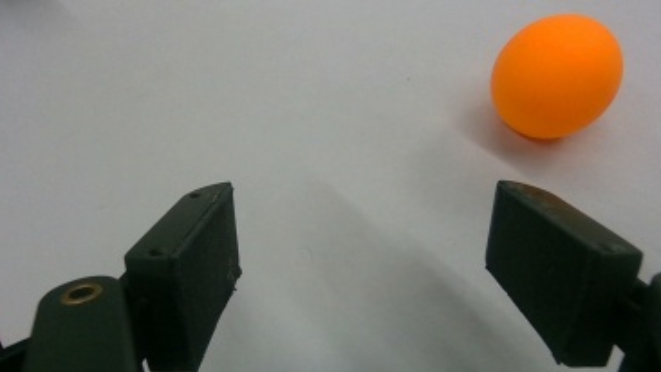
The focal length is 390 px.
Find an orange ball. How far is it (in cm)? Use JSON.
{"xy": [557, 67], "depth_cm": 12.5}
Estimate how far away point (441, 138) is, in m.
0.154
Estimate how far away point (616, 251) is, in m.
0.069
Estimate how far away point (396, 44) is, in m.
0.180
